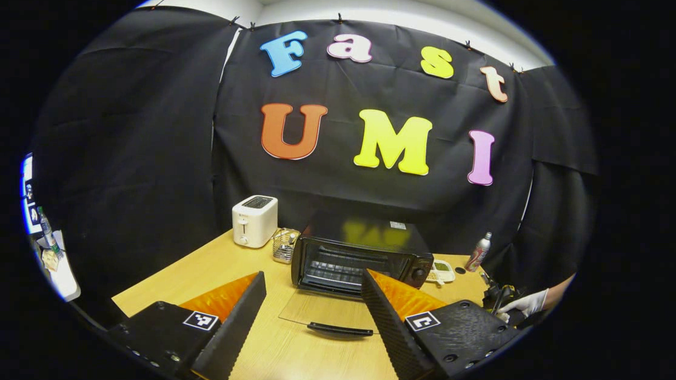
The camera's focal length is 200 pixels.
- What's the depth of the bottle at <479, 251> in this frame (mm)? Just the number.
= 532
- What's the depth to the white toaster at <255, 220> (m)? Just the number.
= 0.557
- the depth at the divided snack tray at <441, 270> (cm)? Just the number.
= 53.9
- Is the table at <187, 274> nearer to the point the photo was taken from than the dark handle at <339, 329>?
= No.
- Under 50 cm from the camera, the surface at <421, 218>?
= No.
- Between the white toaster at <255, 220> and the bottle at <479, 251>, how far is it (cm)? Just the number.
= 79.0
